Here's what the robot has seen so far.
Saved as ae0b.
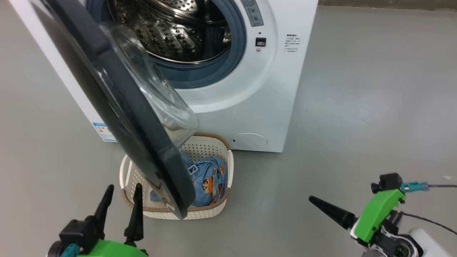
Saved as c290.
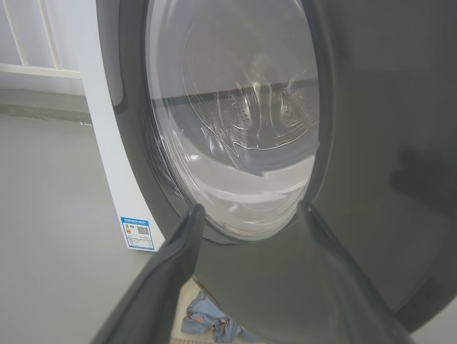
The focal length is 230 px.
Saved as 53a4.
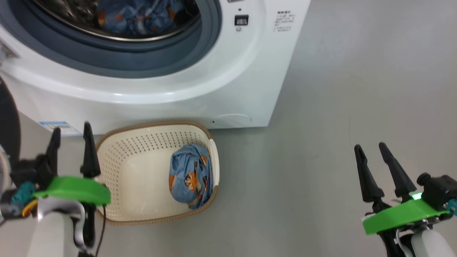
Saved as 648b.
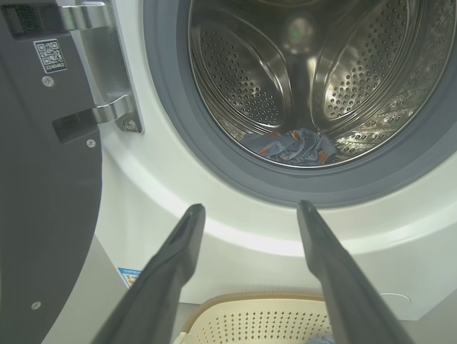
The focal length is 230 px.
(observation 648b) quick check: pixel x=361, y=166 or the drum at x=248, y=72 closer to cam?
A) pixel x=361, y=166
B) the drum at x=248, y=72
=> A
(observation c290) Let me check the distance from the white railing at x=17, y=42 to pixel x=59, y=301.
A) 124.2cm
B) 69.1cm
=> A
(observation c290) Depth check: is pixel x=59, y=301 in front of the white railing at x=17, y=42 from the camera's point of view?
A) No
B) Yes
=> B
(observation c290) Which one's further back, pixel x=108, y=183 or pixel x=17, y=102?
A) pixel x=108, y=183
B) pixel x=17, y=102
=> B
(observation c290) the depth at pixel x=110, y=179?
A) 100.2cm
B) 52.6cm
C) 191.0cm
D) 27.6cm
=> B
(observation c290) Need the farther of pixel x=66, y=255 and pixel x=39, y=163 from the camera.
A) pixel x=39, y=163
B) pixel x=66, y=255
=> A
